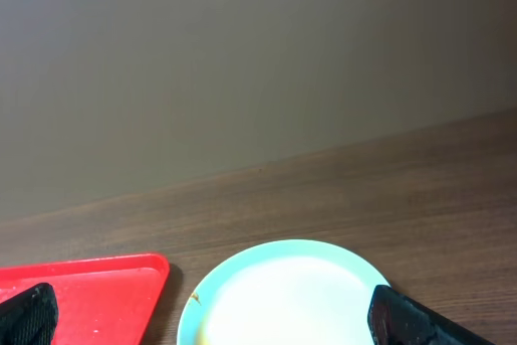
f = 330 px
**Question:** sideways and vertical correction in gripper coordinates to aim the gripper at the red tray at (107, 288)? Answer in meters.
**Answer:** left: 0.135 m / down: 0.224 m

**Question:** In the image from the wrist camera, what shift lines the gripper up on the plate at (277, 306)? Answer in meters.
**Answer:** right: 0.061 m / down: 0.166 m

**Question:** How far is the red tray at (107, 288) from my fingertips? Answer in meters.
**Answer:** 0.358 m

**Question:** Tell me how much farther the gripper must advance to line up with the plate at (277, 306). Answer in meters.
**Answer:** 0.160 m

